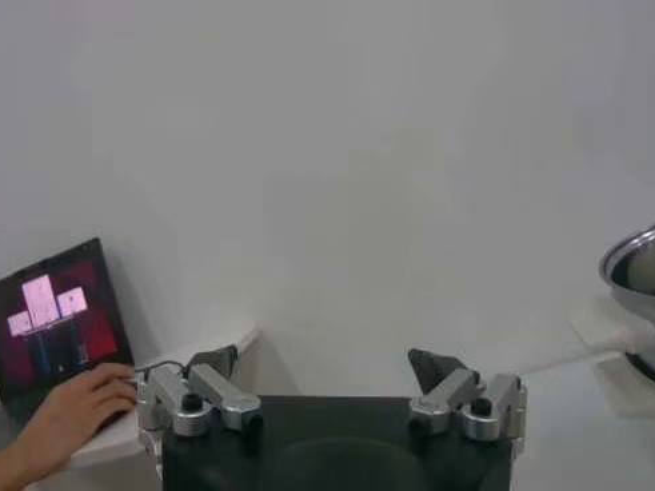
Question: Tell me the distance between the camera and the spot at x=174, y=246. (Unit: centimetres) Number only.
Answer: 80

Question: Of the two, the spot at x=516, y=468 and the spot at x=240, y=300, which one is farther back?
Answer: spot at x=240, y=300

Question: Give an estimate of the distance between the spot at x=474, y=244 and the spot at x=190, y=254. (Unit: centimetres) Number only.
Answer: 49

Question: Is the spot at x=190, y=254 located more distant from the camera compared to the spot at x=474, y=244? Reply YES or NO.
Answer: YES

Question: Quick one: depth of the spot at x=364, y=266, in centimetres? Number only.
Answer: 73

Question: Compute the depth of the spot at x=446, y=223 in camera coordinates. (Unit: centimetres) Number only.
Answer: 69

